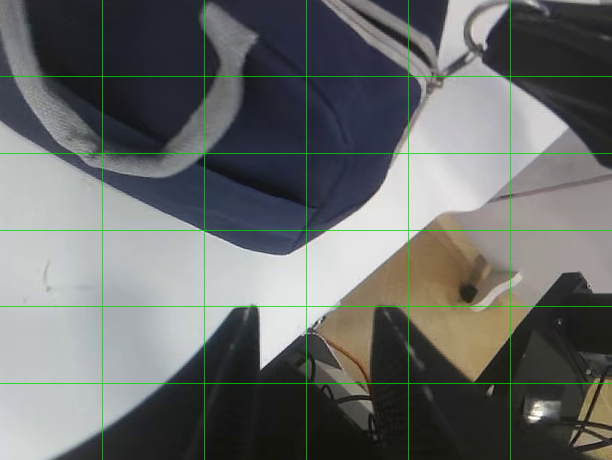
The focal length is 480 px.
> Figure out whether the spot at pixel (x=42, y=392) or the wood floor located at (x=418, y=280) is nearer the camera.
the spot at pixel (x=42, y=392)
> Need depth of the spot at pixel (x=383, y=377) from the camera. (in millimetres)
107 millimetres
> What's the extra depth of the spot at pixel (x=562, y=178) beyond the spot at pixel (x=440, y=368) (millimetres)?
993 millimetres
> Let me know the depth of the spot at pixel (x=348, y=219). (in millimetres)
459 millimetres
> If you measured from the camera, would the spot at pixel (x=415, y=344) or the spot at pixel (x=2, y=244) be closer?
the spot at pixel (x=415, y=344)
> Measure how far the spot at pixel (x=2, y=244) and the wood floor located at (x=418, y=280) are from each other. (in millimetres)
1214 millimetres
